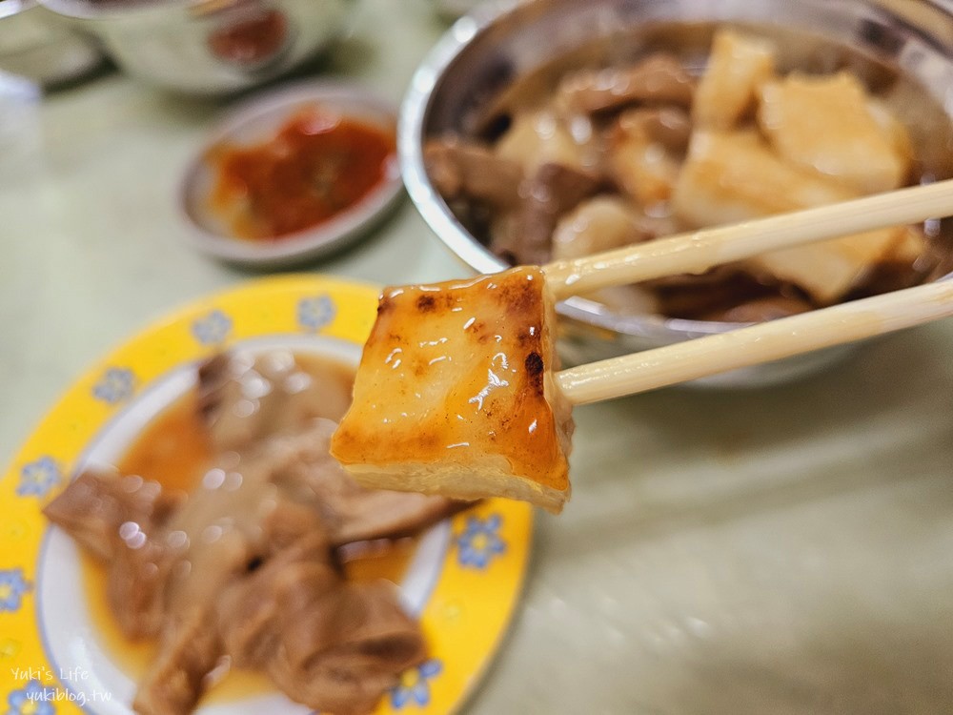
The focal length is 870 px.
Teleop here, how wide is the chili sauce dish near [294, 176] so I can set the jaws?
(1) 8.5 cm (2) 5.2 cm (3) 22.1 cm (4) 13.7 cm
(1)

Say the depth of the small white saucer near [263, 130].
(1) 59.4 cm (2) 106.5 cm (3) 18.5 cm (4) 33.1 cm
(4)

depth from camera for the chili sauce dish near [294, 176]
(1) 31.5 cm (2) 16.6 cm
(1)

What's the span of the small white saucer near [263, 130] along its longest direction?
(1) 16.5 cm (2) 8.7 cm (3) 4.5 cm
(2)

